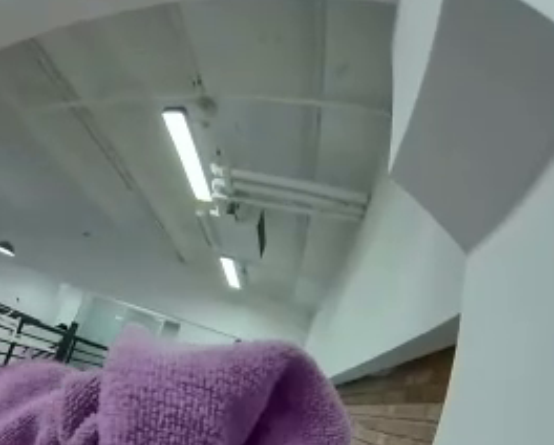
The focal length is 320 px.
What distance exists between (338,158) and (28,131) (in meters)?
3.38

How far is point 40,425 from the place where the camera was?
0.222 ft

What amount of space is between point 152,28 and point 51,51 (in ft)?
3.46

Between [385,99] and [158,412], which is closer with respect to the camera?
[158,412]

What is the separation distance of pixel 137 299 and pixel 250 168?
3.06 metres

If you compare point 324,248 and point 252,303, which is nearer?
point 324,248

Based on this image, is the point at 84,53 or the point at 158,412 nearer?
the point at 158,412

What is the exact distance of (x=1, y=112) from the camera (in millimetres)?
2806

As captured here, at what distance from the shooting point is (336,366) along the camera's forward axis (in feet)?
6.36

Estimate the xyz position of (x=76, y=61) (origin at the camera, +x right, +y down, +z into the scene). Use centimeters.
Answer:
(-162.2, -159.0, 250.5)

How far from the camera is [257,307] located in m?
5.31

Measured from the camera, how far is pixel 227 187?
3.03 metres

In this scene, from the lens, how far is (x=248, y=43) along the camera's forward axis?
2260 millimetres

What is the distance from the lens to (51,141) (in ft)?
10.97

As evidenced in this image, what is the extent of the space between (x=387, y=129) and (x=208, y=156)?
66.05 inches

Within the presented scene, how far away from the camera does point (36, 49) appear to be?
2327 mm

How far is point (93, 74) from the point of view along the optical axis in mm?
2631

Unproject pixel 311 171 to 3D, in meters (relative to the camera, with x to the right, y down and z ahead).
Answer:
(0.326, -0.478, 3.226)

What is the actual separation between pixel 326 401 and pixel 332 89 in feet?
8.22

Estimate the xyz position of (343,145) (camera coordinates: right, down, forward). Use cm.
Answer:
(53.4, -61.0, 277.4)

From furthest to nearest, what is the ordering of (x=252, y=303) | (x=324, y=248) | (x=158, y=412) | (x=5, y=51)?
1. (x=252, y=303)
2. (x=324, y=248)
3. (x=5, y=51)
4. (x=158, y=412)

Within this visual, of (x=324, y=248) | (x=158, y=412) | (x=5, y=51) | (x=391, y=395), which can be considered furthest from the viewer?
(x=324, y=248)
